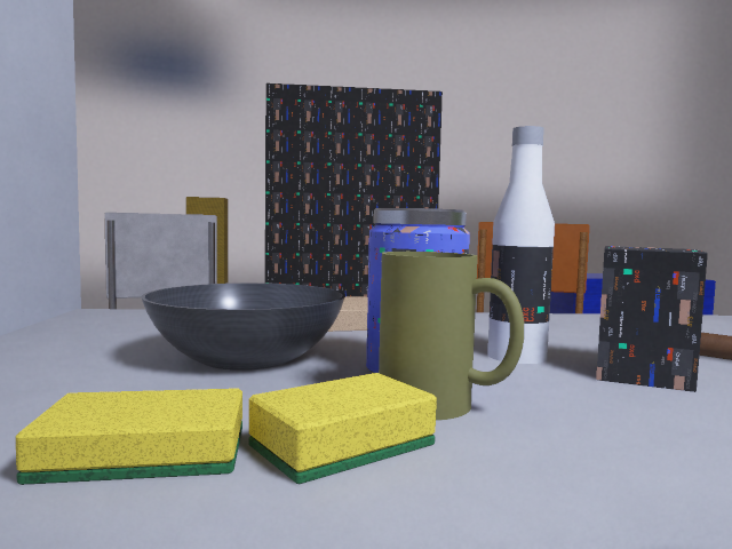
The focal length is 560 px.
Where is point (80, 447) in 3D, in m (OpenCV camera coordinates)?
(-0.144, 0.088, 0.287)

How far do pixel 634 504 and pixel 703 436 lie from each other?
129 mm

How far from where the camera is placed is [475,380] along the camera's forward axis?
39.4 centimetres

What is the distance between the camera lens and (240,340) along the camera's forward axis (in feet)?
1.516

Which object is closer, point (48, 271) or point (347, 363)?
point (347, 363)

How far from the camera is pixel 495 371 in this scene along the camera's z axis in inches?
15.26

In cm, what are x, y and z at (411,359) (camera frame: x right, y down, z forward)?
(3.1, 5.9, 38.4)

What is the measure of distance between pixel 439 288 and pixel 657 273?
0.215 meters

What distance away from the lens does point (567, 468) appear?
312 millimetres

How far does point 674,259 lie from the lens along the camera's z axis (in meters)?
0.458

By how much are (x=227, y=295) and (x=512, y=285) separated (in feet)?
1.002

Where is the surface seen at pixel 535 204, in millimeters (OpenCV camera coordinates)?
(165, -68, 536)

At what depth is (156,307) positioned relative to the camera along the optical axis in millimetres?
471

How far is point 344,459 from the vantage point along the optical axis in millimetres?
305

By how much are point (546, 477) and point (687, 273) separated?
10.00 inches

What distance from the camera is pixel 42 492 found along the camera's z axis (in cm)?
27.9

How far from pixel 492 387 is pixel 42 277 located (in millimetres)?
576

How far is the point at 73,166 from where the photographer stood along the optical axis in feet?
2.607

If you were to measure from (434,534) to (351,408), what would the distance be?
3.45 inches
